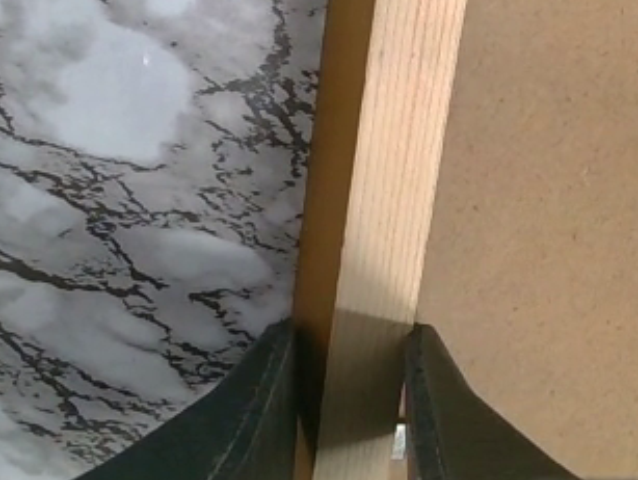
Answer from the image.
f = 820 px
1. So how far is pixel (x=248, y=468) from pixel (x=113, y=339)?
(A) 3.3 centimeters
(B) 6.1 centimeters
B
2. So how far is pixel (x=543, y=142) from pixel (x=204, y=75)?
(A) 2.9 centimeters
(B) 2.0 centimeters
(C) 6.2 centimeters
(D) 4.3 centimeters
C
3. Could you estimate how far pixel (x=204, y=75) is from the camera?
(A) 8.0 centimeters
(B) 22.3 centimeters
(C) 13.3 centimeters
C
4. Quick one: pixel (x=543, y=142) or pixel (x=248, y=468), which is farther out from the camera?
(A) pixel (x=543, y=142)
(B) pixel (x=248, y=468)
A
